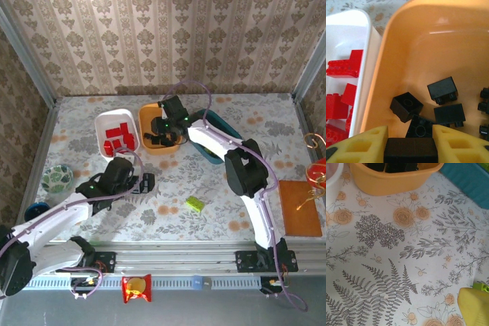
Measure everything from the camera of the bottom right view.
- how far is the hand from the teal container at column 470, row 180 at the finger tips
No need to be exact.
- About 29 centimeters straight-line.
